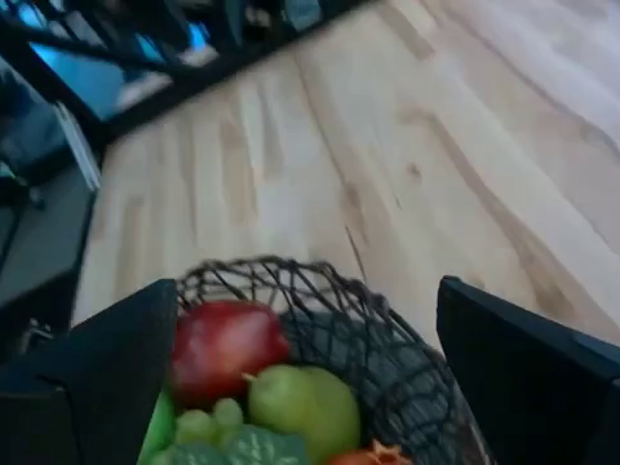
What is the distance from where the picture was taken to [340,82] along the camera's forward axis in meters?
0.575

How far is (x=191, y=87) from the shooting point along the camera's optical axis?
2.387 ft

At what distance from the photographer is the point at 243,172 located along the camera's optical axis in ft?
1.796

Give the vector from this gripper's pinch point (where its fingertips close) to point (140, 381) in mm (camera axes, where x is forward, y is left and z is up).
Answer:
(-30, 35, -10)

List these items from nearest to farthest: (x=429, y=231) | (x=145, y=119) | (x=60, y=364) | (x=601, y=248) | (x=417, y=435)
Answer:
(x=60, y=364) < (x=417, y=435) < (x=601, y=248) < (x=429, y=231) < (x=145, y=119)

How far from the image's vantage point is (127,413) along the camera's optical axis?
0.074 m

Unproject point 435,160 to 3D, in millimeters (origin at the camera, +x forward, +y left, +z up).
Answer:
(435, -126, 72)

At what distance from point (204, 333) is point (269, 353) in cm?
4.5

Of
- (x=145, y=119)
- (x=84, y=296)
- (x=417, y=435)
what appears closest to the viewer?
(x=417, y=435)

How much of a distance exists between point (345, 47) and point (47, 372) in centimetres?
63.9

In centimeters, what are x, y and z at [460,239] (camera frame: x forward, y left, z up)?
(37.4, -12.9, -0.6)

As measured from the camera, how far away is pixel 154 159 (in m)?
0.660

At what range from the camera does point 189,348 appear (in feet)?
0.873

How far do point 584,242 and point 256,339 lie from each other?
25.8 cm

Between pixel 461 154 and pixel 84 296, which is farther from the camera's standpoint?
pixel 84 296

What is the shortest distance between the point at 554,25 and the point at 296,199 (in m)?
0.341

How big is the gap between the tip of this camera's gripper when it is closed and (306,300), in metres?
0.281

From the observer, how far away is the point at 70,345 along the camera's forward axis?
0.218ft

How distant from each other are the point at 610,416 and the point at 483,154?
38.7 centimetres

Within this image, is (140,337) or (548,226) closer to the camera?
(140,337)

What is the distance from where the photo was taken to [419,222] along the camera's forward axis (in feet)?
1.311

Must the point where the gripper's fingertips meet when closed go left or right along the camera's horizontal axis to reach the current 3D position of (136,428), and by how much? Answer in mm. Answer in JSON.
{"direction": "left", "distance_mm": 35}

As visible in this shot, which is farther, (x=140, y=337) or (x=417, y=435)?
(x=417, y=435)

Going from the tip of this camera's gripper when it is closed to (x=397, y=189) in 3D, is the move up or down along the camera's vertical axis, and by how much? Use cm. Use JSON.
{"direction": "up", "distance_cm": 6.2}

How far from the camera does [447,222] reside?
0.388 metres

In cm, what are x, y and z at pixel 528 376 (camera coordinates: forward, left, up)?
(7.9, -3.9, -2.6)

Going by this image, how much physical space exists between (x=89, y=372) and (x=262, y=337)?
230 mm
